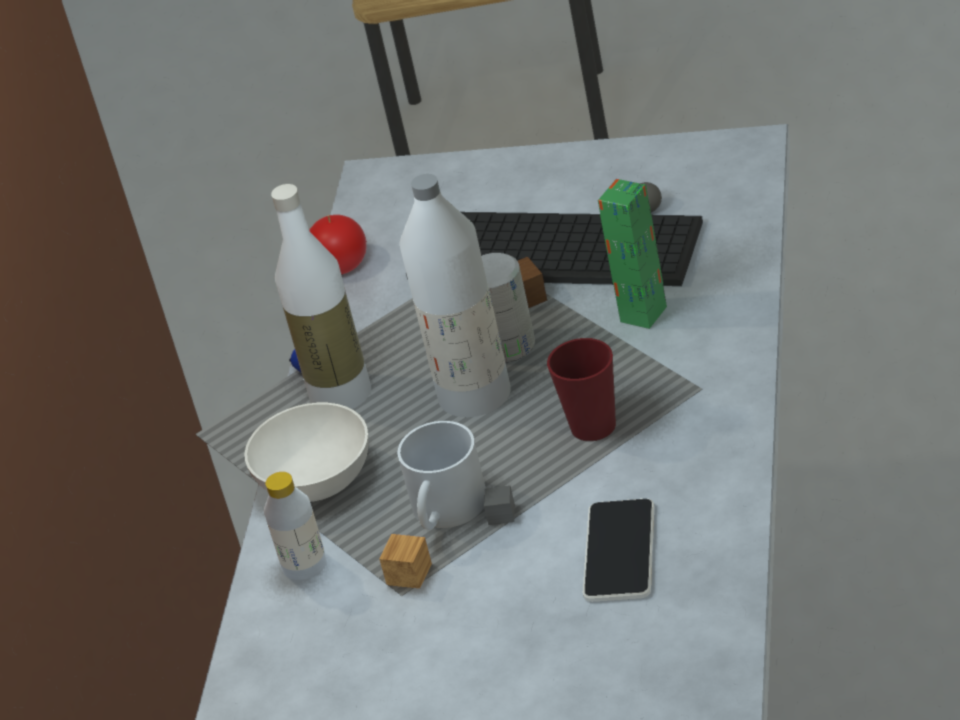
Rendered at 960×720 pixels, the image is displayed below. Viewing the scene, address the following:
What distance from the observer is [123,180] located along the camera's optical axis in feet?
17.242

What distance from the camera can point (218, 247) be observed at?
500.7 cm

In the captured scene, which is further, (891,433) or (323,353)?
(891,433)

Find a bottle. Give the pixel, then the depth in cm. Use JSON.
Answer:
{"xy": [293, 528], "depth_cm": 280.1}

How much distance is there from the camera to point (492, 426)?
9.817ft

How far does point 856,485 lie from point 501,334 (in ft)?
4.187

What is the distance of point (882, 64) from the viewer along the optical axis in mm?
5084

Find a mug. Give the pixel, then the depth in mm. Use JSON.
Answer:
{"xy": [442, 474], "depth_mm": 2821}

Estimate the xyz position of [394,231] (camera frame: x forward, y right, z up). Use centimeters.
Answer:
(333.5, -11.1, 16.7)

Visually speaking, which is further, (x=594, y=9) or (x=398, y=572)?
(x=594, y=9)

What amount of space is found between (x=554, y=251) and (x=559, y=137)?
6.242 ft

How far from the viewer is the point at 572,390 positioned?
113.48 inches

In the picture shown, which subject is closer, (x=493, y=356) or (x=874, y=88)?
(x=493, y=356)

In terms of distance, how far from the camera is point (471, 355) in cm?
295.6

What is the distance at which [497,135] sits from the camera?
513.5 centimetres

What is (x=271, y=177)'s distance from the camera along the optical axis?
516.5 centimetres

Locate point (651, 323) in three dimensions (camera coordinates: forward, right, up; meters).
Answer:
(3.082, 0.207, 0.044)

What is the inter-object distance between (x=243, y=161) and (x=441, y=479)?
8.212ft

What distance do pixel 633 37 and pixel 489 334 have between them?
8.111 feet
